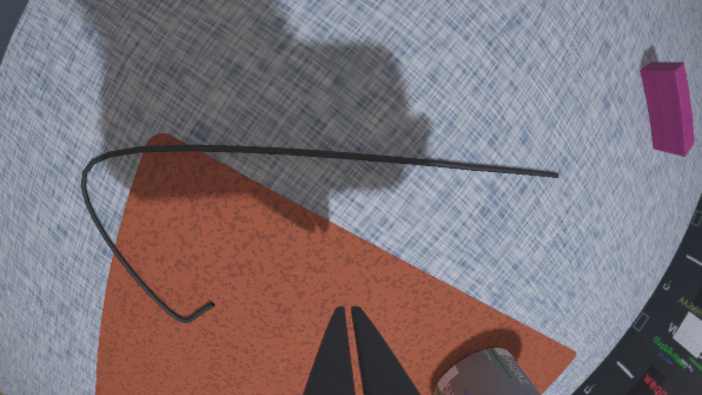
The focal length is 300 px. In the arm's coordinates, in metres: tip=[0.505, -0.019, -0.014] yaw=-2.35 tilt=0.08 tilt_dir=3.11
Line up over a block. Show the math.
Block: at (653, 117)
Spot straight below the gripper: (335, 253)
Gap right in the image ≈ 0.284 m
Gap up in the image ≈ 0.110 m
Image right, in the arm's axes = (cos(yaw), sin(yaw)) = (cos(-2.35), sin(-2.35)) = (-0.703, -0.711)
Image up, in the arm's axes = (-sin(yaw), cos(yaw)) = (0.711, -0.703)
Move = gap right × image right + gap up × image up = 0.284 × (-0.703, -0.711) + 0.110 × (0.711, -0.703) = (-0.121, -0.279) m
Target = tip + move = (0.505, -0.019) + (-0.121, -0.279) = (0.384, -0.298) m
Length of the move = √((-0.121)² + (-0.279)²) = 0.304 m
Lined up before the move (within 0.02 m)? 0.304 ≥ 0.02, so no
